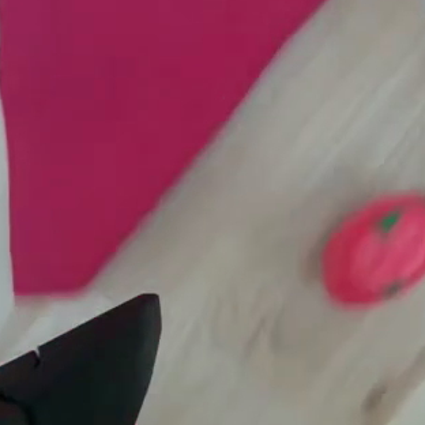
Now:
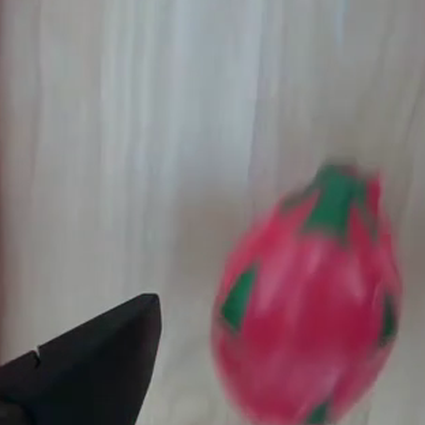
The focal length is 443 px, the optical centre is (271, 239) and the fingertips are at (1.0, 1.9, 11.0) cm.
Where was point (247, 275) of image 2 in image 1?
[397, 217]
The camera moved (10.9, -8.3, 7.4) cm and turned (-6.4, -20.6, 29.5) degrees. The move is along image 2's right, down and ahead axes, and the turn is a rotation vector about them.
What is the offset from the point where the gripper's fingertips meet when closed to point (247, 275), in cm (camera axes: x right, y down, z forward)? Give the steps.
In image 1: (397, 217)
Lens distortion: small
With the camera's turn undone = (397, 217) rotated by (6.4, 20.6, -29.5) degrees = (546, 42)
Parallax in x = 546 - 247 = 299 px
Pixels from centre = 546 - 271 = 275 px
Depth = (focal length * move right - pixels from centre * move ahead) / parallax = (443 * 10.9 - 275 * 7.4) / 299 = (4828.7 - 2035) / 299 = 2793.7 / 299 = 9.3 cm
Right of the camera = (x - centre x) * depth / focal length = (247 - 271) * 9.3 / 443 = -0.5 cm
Down from the camera = (y - centre y) * depth / focal length = (275 - 239) * 9.3 / 443 = 0.8 cm
From the fingertips = (right, down, depth) - fingertips = (-0.5, 0.8, 9.3) - (1.0, 1.9, 11.0) = (-1.5, -1.1, -1.7) cm
Between the fingers? maybe
